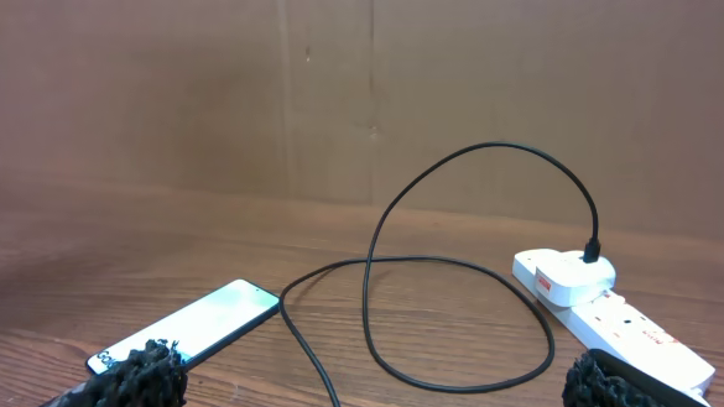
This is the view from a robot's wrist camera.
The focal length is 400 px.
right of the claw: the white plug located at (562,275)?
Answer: Yes
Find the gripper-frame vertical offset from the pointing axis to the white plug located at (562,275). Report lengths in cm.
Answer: 12.9 centimetres down
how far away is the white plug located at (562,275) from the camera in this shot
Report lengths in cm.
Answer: 37.2 centimetres
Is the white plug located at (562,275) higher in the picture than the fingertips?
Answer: Yes
